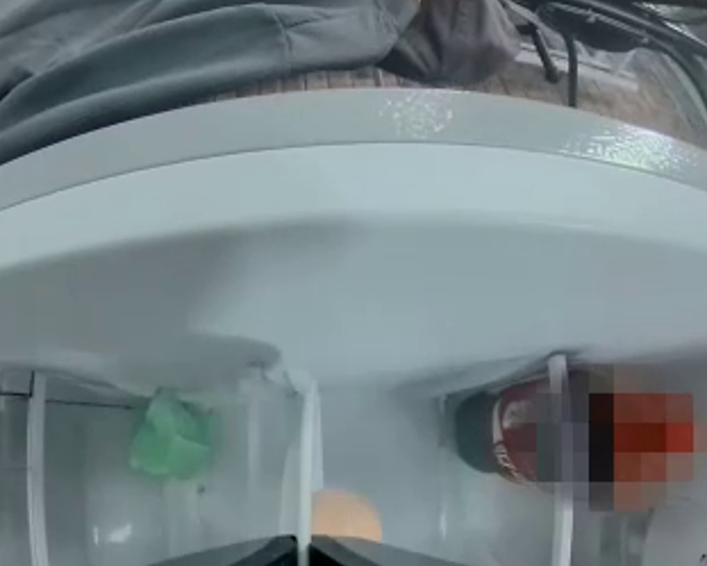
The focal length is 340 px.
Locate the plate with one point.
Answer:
(305,460)

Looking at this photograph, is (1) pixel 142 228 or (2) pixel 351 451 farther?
(2) pixel 351 451

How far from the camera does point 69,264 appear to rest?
7.1 centimetres

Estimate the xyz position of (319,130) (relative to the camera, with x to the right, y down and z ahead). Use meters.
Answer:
(-0.007, -0.034, 0.076)

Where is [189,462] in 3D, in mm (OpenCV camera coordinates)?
(-194, 208, 338)

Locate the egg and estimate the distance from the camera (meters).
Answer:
(344, 519), 0.122 meters

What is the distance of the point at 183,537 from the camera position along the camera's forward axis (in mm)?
335

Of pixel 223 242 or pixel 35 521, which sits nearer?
pixel 223 242

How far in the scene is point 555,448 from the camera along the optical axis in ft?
0.666

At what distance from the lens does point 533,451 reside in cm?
23.4

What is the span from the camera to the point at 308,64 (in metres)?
0.275

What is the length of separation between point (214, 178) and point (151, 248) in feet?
0.073

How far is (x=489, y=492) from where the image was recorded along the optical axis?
410mm

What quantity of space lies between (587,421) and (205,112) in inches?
9.98

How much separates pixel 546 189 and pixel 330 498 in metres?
0.134

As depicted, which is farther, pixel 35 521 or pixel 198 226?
pixel 35 521

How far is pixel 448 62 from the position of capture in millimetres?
361

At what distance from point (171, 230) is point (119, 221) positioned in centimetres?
1.3

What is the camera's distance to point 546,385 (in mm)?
226
